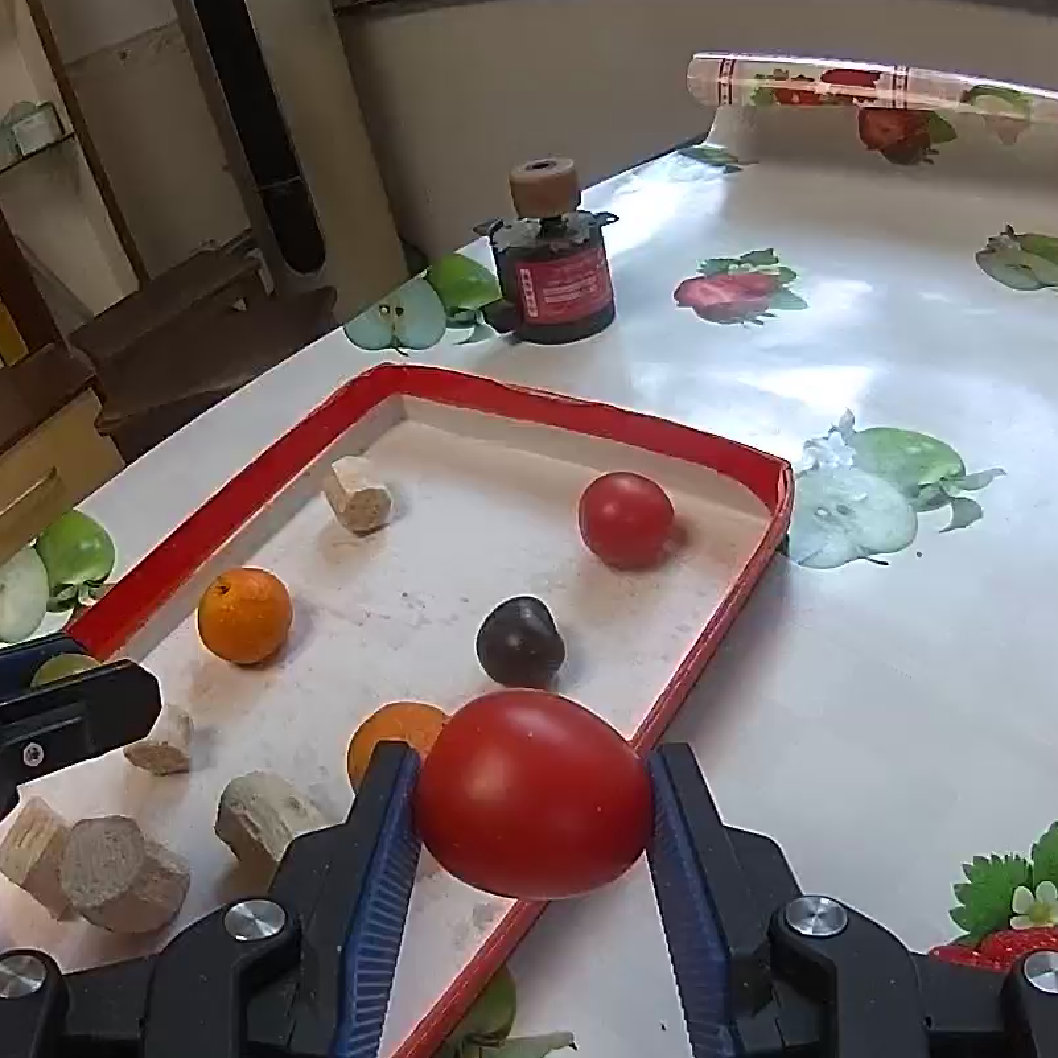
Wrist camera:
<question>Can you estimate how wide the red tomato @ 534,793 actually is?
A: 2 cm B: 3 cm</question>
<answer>B</answer>
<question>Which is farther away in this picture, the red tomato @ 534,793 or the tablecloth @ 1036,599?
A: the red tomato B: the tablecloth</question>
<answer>B</answer>
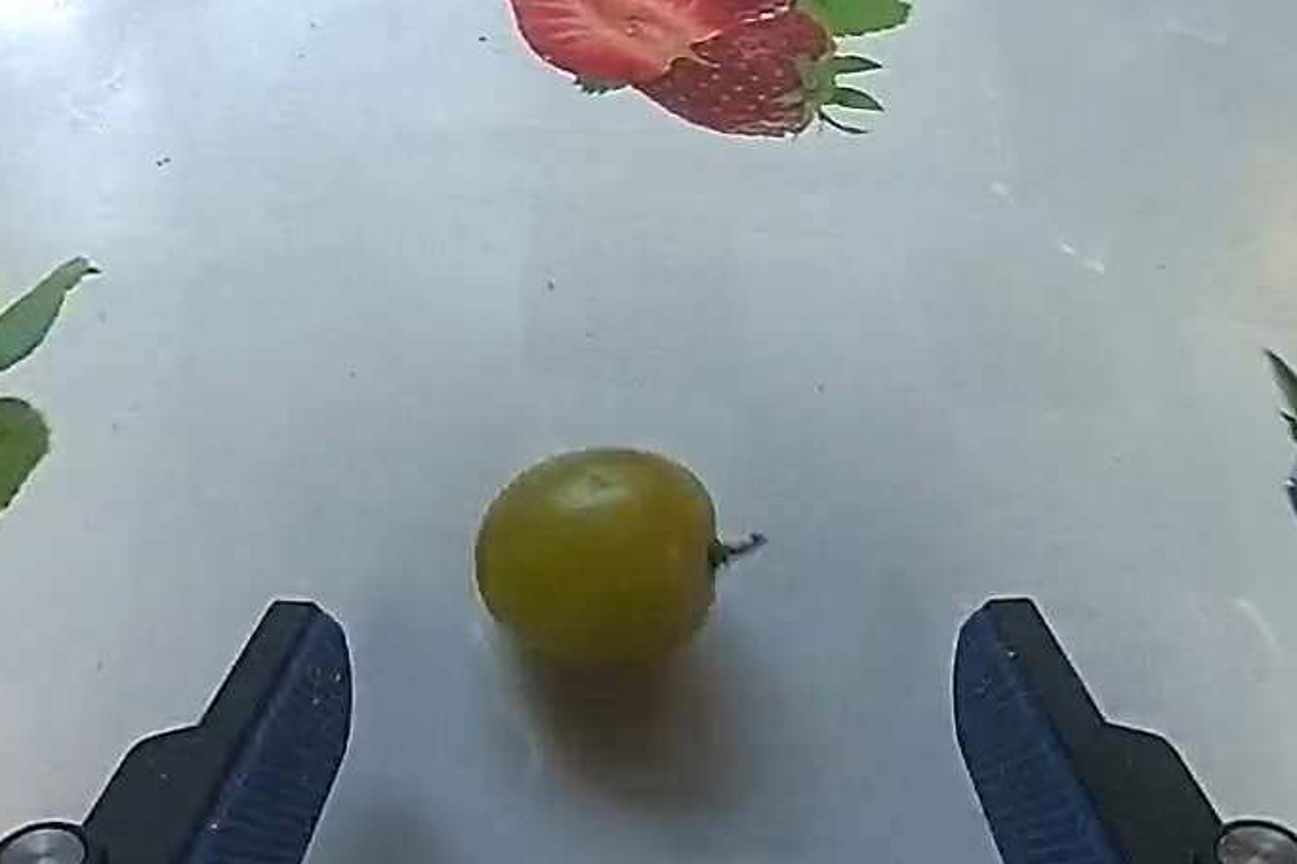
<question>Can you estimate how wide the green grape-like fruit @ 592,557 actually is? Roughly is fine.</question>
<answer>3 cm</answer>
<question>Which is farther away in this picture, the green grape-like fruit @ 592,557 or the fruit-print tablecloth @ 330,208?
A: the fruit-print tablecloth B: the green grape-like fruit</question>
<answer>A</answer>
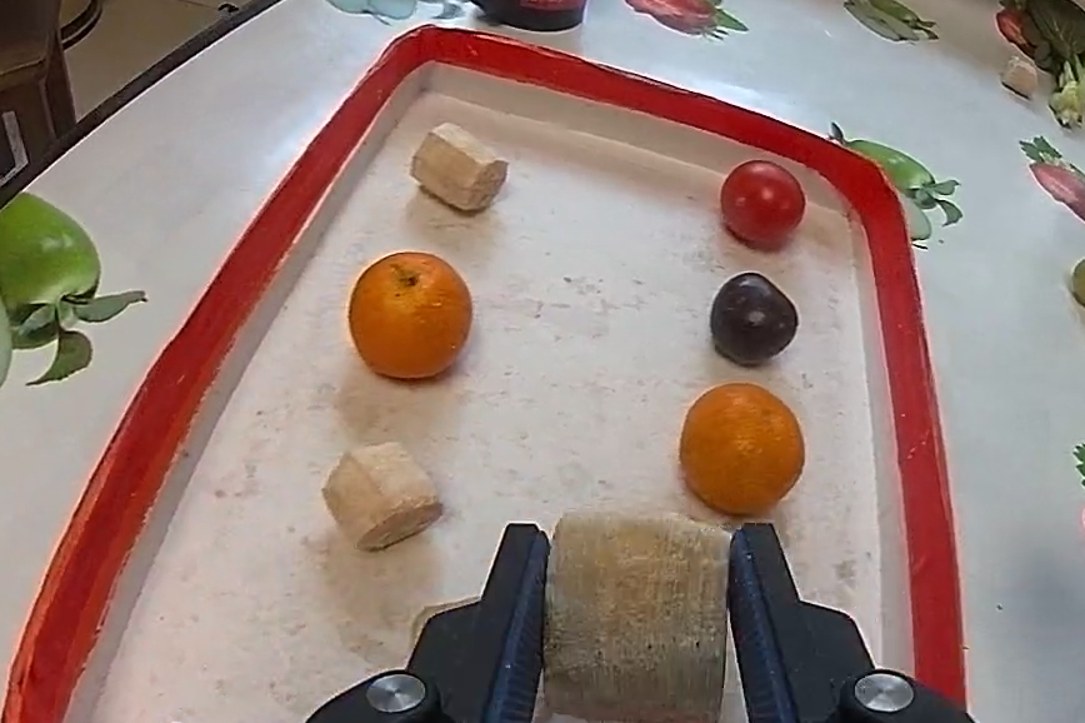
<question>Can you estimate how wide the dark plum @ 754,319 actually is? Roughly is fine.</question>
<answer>3 cm</answer>
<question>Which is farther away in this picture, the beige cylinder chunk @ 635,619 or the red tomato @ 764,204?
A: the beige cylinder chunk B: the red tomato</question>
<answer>B</answer>
